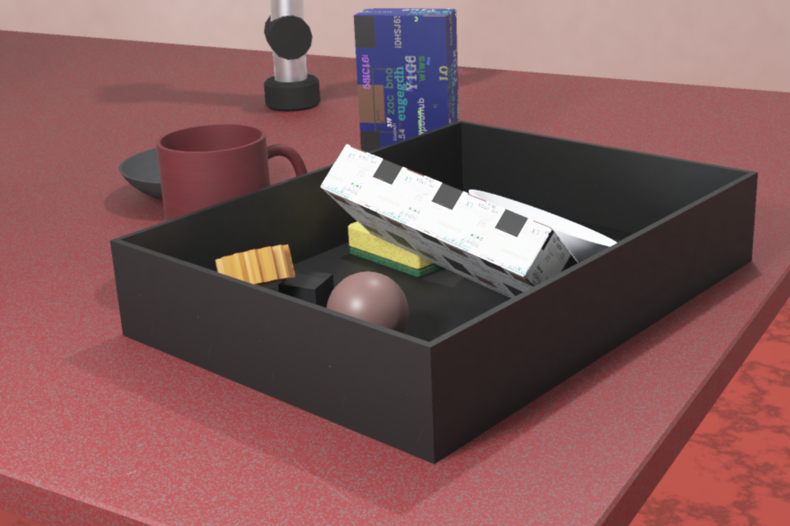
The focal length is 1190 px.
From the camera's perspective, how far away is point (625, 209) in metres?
1.028

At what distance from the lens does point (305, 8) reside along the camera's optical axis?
3.395 m

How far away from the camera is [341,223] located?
1028mm

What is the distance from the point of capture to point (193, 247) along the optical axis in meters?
0.909

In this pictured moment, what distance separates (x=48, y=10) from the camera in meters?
3.095

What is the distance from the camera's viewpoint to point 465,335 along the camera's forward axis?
688 millimetres

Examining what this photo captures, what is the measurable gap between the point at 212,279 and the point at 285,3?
0.757 metres

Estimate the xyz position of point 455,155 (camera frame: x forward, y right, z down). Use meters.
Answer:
(1.127, 0.057, -0.101)

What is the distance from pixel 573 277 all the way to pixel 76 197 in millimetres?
623

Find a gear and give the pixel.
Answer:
(258,265)

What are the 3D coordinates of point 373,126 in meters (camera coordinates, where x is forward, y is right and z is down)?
(1.175, -0.021, -0.134)

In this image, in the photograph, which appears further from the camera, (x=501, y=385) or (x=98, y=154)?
(x=98, y=154)

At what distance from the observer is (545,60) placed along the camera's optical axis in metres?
3.794

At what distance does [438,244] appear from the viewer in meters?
0.853

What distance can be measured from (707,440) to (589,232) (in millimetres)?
1538

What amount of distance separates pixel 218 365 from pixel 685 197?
418 millimetres

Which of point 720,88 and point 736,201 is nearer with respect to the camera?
point 736,201

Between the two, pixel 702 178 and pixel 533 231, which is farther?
pixel 702 178
